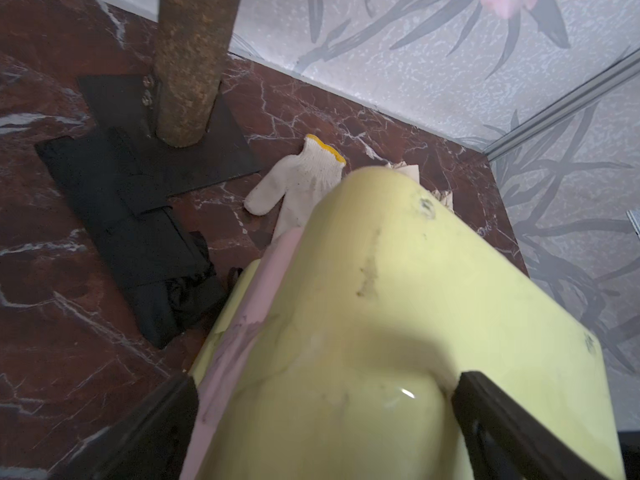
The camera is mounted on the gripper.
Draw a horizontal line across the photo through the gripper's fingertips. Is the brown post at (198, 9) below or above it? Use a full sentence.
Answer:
The brown post at (198, 9) appears above the gripper's fingertips in the photo.
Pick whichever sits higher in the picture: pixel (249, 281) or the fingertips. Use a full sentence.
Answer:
Pixel (249, 281) is higher in the picture.
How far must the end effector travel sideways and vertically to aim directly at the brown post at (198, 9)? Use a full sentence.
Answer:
The end effector points straight at the brown post after shifting 8.6 centimetres left and 12.6 centimetres up.
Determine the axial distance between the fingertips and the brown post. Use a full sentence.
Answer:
Moving straight along its axis, the tool tip reaches the level of the brown post after 16.8 centimetres.
